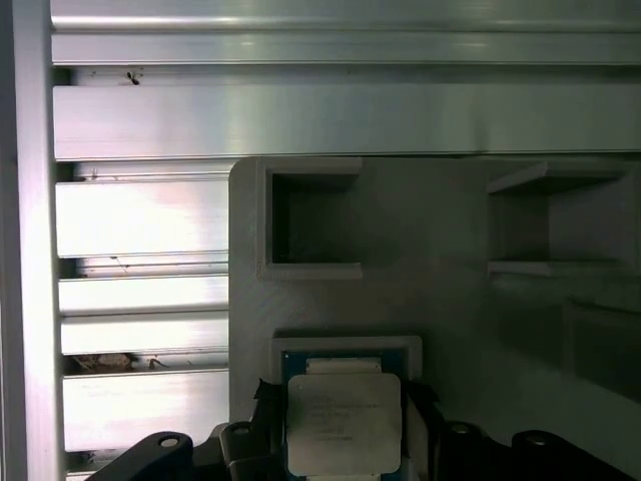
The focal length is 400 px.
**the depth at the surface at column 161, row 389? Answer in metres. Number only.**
0.164

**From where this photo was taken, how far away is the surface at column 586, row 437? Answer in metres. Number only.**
0.170

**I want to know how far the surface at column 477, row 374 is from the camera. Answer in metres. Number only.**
0.167

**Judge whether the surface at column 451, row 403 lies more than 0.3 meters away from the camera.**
No.

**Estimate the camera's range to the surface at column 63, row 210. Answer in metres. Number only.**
0.162

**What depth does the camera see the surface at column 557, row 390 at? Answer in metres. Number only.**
0.169

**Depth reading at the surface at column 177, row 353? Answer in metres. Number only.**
0.166

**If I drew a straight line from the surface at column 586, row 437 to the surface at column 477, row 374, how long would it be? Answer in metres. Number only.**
0.057

